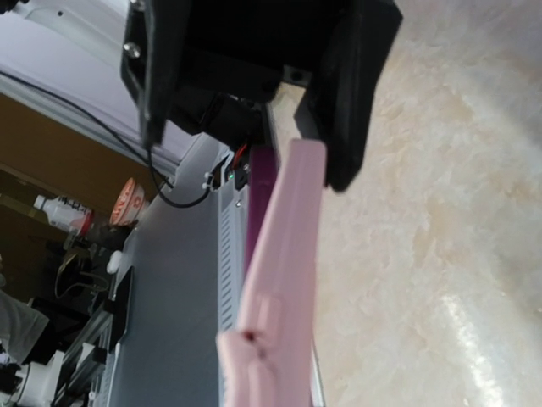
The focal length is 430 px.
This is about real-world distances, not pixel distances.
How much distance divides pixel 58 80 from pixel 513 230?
0.789 metres

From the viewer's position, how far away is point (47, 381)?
91.1 cm

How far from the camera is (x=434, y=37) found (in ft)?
1.161

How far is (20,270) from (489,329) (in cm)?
575.0

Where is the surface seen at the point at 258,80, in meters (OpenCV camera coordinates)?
(-0.004, -0.056, 0.190)

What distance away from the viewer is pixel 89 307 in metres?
3.635

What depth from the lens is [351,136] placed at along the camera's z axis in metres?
0.133

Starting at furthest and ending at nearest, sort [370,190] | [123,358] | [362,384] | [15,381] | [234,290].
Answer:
[15,381], [123,358], [234,290], [370,190], [362,384]

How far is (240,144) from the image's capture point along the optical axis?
23.15 inches

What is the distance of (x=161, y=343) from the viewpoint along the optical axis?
555mm

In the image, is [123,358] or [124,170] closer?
[123,358]

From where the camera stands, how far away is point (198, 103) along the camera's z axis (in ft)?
1.757

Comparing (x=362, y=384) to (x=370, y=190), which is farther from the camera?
(x=370, y=190)

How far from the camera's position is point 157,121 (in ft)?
0.379

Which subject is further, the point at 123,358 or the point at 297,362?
the point at 123,358

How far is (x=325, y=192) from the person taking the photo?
395mm

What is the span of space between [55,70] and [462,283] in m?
0.770

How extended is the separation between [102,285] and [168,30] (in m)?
3.643

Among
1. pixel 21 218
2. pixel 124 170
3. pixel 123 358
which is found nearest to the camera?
pixel 123 358

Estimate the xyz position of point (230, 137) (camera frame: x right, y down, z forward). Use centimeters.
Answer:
(-4.9, -9.0, 58.2)

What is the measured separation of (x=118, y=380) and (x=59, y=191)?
3.915ft

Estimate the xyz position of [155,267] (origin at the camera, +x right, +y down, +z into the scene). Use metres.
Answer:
(-0.190, 0.108, 0.719)

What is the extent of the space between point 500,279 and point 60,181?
169.0 centimetres
